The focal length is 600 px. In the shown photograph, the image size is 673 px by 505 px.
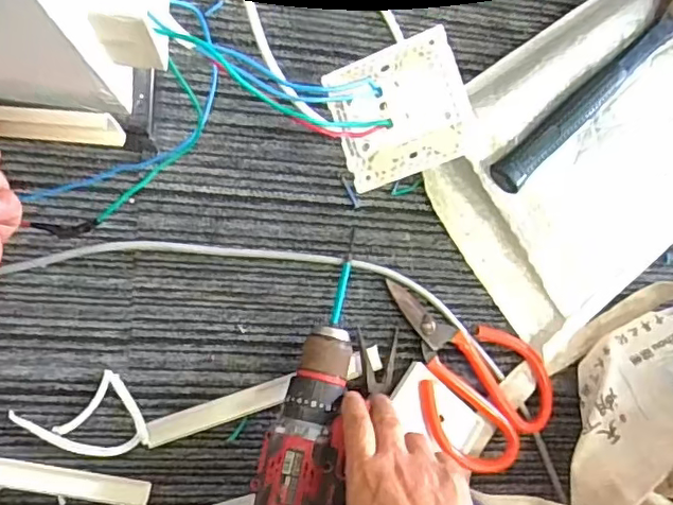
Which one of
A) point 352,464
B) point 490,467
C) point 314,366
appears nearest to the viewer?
point 352,464

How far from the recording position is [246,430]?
507 mm

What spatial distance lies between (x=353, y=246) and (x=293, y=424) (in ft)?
0.520

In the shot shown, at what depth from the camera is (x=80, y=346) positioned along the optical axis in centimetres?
48.6

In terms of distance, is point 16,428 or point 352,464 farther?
point 16,428

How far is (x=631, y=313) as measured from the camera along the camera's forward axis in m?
0.554

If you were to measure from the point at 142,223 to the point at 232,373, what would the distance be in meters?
0.145

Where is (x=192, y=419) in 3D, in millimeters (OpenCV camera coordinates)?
(-120, 138, 497)

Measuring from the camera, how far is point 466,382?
0.540 m

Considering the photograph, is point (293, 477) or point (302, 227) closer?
point (293, 477)

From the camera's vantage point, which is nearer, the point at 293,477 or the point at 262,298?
the point at 293,477

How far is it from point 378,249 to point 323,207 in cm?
6.1

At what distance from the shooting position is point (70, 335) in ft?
1.591

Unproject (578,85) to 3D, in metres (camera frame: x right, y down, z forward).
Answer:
(0.199, -0.137, 0.493)

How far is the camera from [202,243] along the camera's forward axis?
1.645ft

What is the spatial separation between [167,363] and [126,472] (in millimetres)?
94

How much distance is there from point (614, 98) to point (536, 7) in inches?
4.57

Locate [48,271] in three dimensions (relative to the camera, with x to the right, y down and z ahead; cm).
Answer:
(-23.1, 1.5, 48.1)

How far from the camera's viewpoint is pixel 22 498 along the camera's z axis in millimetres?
478

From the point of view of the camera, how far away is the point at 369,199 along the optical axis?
0.519 metres

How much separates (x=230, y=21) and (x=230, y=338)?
26.6 cm

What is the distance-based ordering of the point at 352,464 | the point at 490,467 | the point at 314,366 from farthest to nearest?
1. the point at 490,467
2. the point at 314,366
3. the point at 352,464

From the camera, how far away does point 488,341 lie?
1.762 feet
